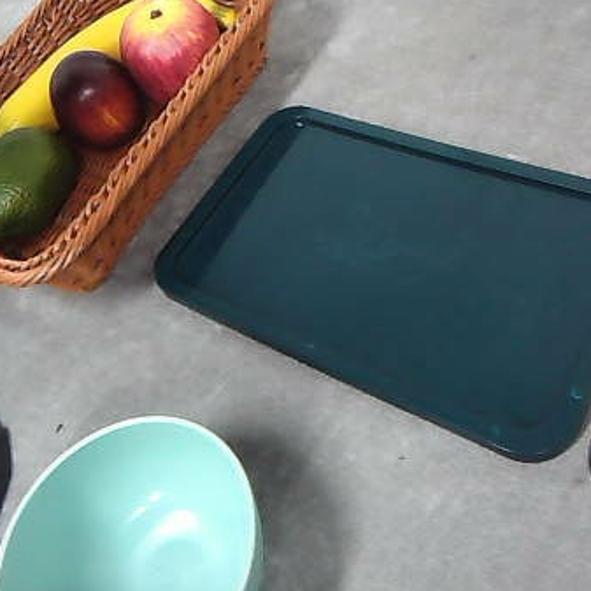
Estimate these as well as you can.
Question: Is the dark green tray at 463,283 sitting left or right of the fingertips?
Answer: Easy: right.

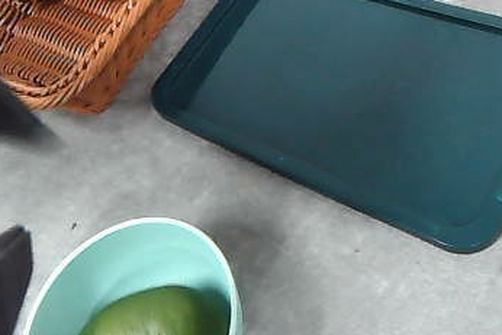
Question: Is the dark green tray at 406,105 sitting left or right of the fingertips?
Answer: Easy: right.

